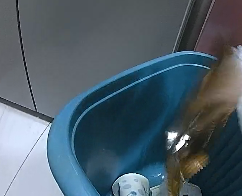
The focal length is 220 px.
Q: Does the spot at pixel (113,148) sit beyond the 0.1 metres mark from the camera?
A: yep
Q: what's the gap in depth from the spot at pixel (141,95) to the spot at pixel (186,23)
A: 0.299 metres
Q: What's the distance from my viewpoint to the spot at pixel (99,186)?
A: 0.247 metres
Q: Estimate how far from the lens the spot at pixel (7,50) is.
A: 0.712 metres
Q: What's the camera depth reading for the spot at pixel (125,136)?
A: 0.232 metres
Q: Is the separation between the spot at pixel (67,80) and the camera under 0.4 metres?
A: nope
